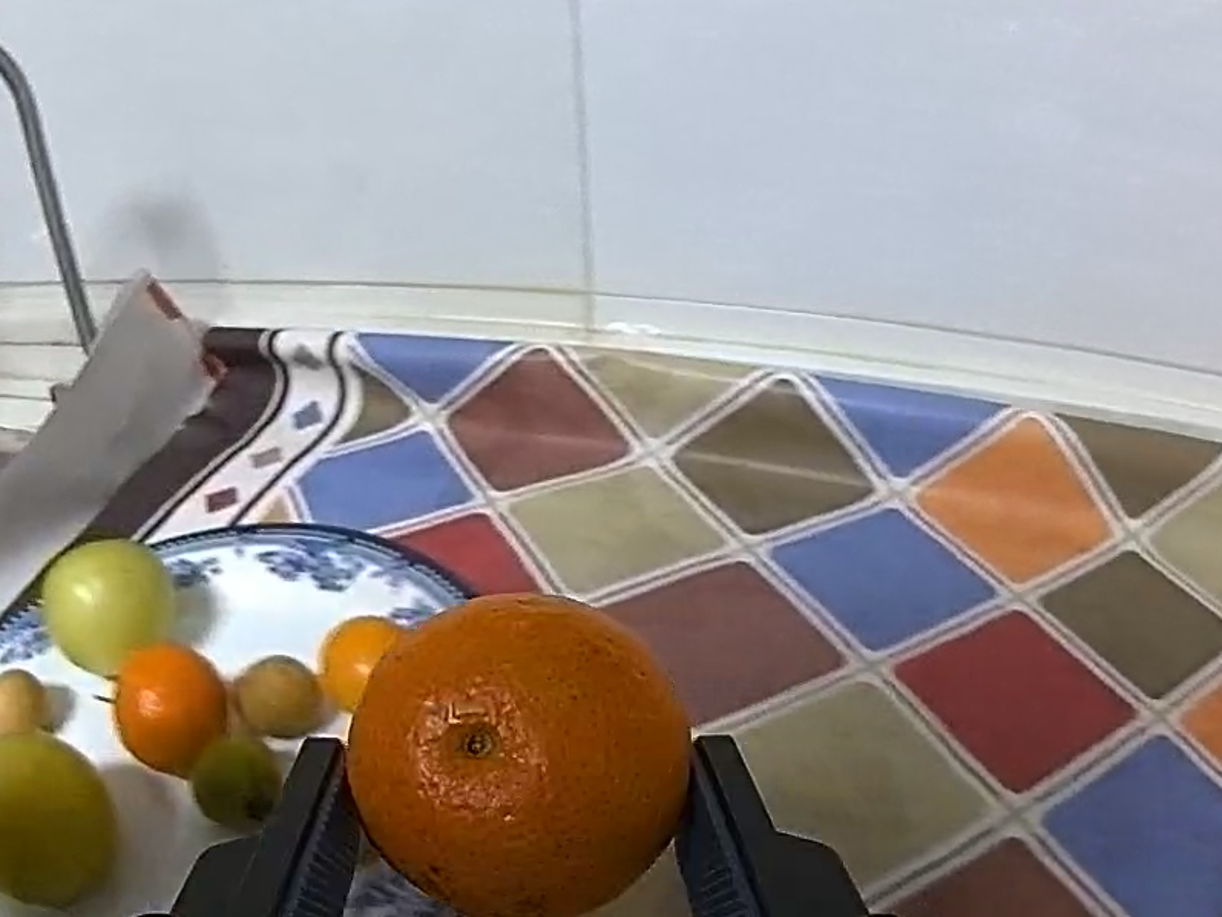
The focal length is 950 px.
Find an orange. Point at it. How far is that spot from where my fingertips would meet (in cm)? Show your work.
Where the fingertips would meet: pixel (523, 767), depth ~ 12.9 cm
Orange: pixel (515, 735), depth ~ 10.4 cm
Ahead = object depth - fingertip depth = 10.4 - 12.9 = -2.5 cm
Right of the fingertips ~ -0.1 cm
Down from the fingertips ~ -1.1 cm
Distance = sqrt(ahead**2 + right**2 + down**2) = sqrt((-2.5)**2 + (-0.1)**2 + (-1.1)**2) = 2.7 cm
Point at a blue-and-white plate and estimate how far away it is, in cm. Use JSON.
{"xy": [259, 589], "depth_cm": 35.5}
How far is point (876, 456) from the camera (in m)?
0.386
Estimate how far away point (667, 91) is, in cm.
36.6
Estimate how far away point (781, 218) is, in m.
0.383
